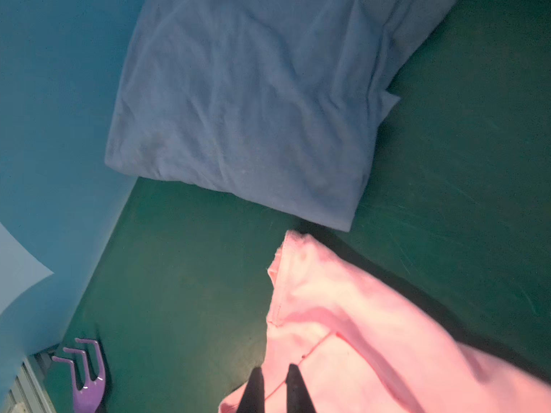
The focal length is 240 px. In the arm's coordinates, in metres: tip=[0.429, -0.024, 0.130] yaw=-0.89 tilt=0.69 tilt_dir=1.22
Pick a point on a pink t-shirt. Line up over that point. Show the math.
Pink t-shirt: pixel (389, 374)
Going straight down, the gripper lands at: (327, 302)
Gap right in the picture ≈ 0.044 m
Gap up in the picture ≈ -0.046 m
Picture right, in the arm's axes = (cos(yaw), sin(yaw)) = (cos(-0.89), sin(-0.89)) = (0.629, -0.777)
Picture up, in the arm's axes = (-sin(yaw), cos(yaw)) = (0.777, 0.629)
Move = gap right × picture right + gap up × picture up = 0.044 × (0.629, -0.777) + (-0.046) × (0.777, 0.629) = (-0.008, -0.063) m
New position = tip + move = (0.429, -0.024) + (-0.008, -0.063) = (0.421, -0.087) m
Length of the move = √((-0.008)² + (-0.063)²) = 0.064 m
Already lined up (within 0.02 m)? 0.064 ≥ 0.02, so no
